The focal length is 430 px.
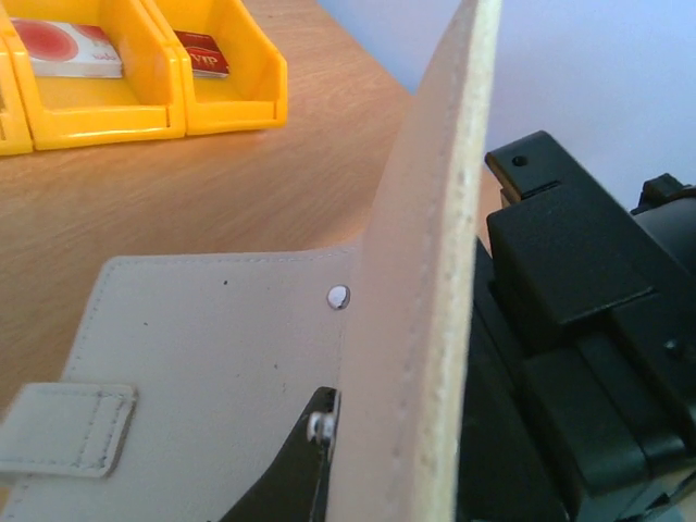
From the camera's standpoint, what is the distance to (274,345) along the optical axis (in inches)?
5.87

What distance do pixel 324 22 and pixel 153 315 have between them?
0.693 meters

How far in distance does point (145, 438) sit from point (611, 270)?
14.6 cm

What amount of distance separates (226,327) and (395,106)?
60.3 centimetres

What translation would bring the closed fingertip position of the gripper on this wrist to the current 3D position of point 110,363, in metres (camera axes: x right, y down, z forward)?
(-0.091, 0.007, 0.069)

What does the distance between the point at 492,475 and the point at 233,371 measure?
98 millimetres

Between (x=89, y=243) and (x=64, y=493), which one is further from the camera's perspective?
(x=89, y=243)

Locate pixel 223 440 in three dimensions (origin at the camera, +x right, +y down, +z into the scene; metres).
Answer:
(-0.039, 0.059, 0.136)

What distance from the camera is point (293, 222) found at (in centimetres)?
43.8

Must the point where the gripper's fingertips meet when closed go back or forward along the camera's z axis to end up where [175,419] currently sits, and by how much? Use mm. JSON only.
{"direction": "forward", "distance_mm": 49}

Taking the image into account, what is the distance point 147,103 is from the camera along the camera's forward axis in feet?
1.320

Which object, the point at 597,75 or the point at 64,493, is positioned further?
the point at 597,75

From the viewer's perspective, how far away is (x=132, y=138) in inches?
14.34

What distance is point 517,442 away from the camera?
3.05 inches

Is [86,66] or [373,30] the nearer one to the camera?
[86,66]

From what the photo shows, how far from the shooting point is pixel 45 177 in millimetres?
332

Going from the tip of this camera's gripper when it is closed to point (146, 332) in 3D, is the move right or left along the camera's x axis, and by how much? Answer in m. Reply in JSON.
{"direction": "left", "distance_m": 0.079}

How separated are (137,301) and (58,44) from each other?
34.3 cm

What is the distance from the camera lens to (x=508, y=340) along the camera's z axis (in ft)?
0.289

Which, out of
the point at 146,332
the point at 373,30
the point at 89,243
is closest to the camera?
the point at 146,332

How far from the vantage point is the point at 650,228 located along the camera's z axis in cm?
9.1

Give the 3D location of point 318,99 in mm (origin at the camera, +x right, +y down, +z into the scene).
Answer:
(-36, -217, 582)

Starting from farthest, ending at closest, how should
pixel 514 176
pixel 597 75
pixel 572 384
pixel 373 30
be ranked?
pixel 373 30 → pixel 597 75 → pixel 514 176 → pixel 572 384

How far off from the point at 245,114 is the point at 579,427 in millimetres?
430

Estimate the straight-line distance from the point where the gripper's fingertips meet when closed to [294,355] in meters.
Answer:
0.052

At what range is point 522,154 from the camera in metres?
0.090

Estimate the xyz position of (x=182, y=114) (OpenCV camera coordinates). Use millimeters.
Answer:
(-147, -129, 382)
